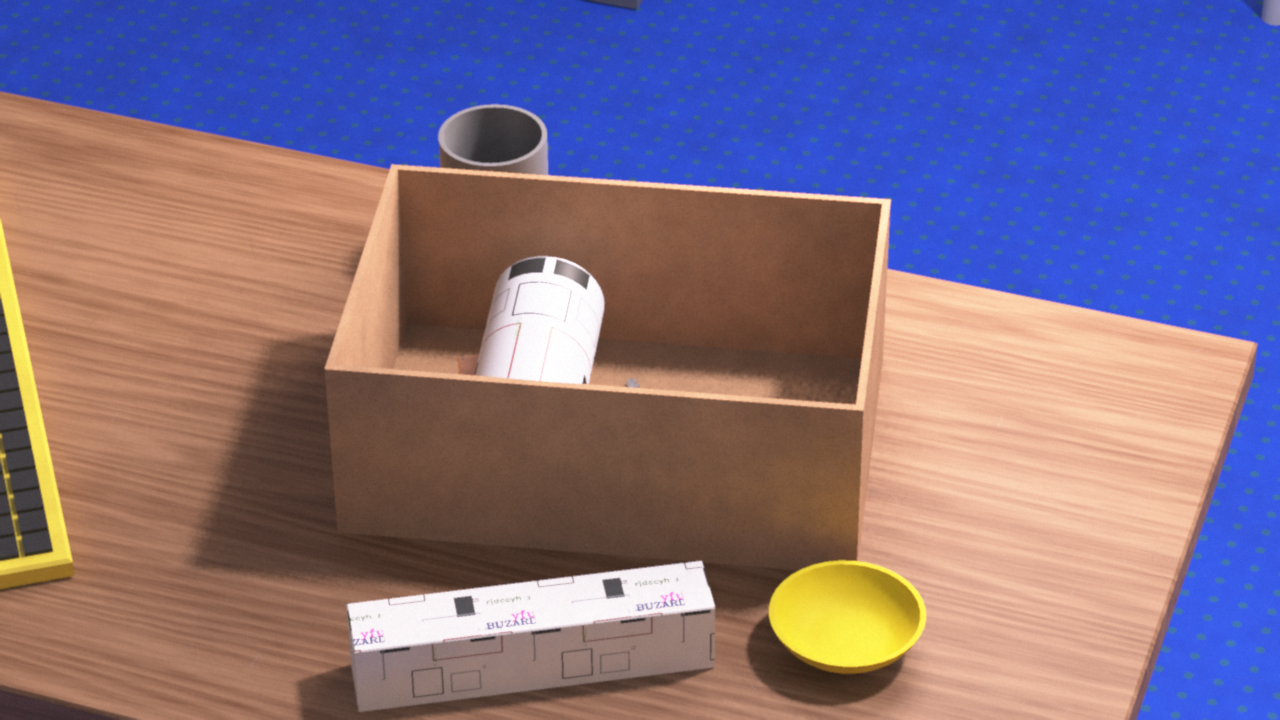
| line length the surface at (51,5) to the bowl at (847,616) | 2.03 meters |
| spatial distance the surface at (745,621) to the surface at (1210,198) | 1.62 meters |
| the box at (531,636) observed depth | 1.86 meters |
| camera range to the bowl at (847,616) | 1.93 meters |
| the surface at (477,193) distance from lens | 2.08 meters |
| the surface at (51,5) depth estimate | 3.74 meters |
